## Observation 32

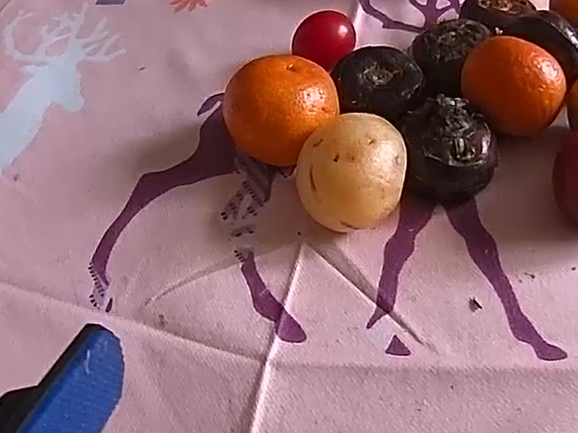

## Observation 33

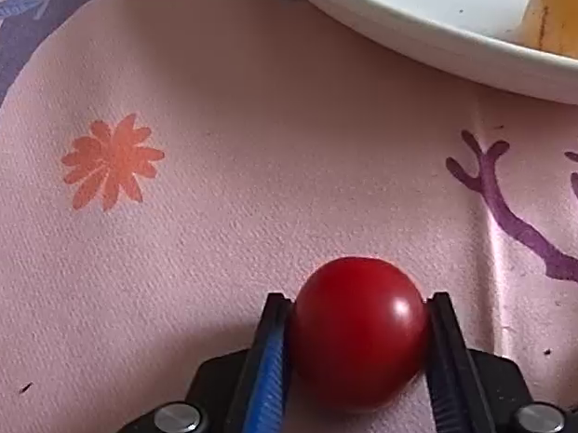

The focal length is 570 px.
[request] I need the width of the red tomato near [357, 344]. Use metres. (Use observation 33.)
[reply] 0.027 m
